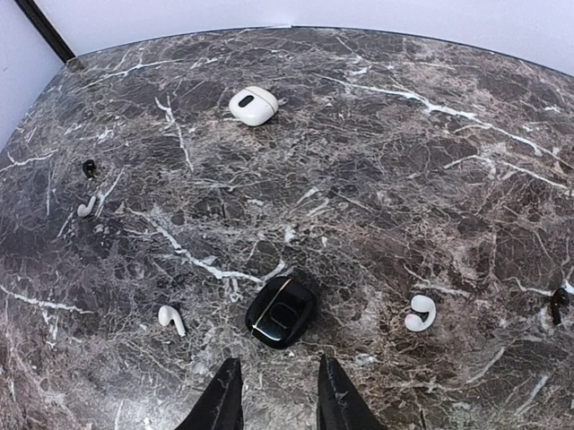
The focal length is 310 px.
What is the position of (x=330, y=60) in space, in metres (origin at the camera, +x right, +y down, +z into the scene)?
(0.067, -0.199, 0.356)

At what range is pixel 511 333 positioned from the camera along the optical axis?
0.183 m

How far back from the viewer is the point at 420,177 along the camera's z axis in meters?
0.260

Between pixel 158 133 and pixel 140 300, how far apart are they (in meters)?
0.208

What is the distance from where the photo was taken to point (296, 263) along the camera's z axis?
251mm

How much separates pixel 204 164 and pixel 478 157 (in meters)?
0.283

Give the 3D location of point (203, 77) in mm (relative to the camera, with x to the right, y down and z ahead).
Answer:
(-105, -194, 393)

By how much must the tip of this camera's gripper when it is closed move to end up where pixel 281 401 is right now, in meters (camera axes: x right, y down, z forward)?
(0.002, 0.089, 0.110)

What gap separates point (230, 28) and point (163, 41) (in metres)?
0.128

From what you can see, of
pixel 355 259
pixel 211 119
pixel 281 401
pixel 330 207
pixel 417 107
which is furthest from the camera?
pixel 211 119

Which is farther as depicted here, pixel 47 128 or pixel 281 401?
pixel 47 128

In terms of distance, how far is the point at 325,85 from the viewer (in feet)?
1.099

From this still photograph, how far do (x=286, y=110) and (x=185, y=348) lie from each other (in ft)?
0.860

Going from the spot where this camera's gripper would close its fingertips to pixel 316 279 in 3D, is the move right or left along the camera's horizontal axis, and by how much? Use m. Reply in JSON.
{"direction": "right", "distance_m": 0.030}

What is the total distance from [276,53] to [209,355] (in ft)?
1.232

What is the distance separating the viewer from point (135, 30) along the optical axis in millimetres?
531

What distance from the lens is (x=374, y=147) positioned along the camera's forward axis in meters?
0.284

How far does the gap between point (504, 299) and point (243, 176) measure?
263mm

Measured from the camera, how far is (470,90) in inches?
11.53

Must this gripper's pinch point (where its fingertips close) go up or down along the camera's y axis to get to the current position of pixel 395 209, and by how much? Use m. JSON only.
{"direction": "up", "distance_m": 0.058}

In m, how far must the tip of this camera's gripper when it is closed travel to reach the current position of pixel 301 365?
0.136

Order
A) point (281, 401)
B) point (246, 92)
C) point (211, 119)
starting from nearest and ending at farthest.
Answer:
point (281, 401) < point (246, 92) < point (211, 119)

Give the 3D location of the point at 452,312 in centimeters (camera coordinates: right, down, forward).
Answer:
(13.5, 7.5, 20.5)

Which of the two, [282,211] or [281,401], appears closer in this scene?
[281,401]

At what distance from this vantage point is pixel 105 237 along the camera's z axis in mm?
308

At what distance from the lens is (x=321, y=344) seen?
8.58 inches
